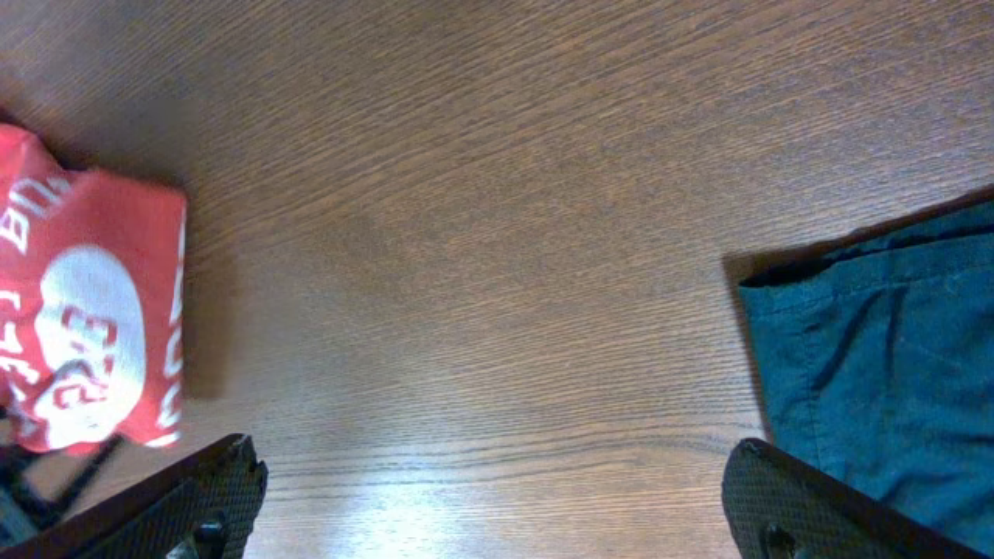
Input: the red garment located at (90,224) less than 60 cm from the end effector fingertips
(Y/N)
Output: Y.
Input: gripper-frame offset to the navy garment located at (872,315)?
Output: 15.0 cm right / 2.5 cm down / 10.3 cm forward.
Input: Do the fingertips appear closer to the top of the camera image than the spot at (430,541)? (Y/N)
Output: Y.
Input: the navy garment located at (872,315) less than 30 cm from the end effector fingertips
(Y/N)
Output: Y.
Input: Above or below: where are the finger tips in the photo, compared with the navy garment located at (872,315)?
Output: Below.
